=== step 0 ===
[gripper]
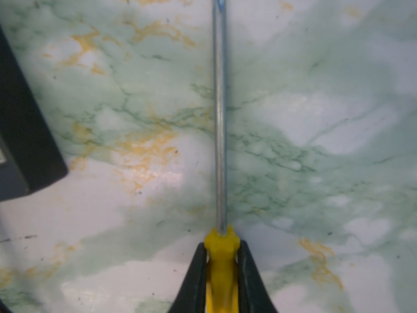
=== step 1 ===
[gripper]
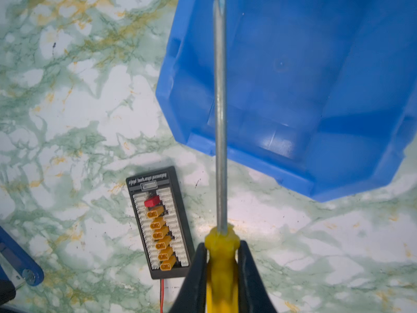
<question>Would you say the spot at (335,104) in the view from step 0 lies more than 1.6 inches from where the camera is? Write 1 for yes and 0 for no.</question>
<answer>1</answer>
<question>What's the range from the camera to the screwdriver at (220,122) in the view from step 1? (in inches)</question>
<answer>Roughly 2.7 inches.</answer>
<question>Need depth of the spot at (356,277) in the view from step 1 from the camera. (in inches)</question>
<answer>Estimated at 8.2 inches.</answer>
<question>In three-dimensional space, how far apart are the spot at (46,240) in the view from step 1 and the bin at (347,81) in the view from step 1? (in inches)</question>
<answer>About 18.9 inches.</answer>
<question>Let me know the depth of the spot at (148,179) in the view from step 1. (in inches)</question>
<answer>9.3 inches, roughly.</answer>
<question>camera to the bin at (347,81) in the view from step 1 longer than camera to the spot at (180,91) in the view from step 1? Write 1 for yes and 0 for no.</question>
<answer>1</answer>
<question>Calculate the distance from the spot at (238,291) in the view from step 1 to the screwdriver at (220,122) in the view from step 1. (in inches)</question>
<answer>approx 2.7 inches</answer>
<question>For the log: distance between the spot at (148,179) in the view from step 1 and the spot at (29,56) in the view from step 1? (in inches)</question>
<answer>I get 10.2 inches.</answer>
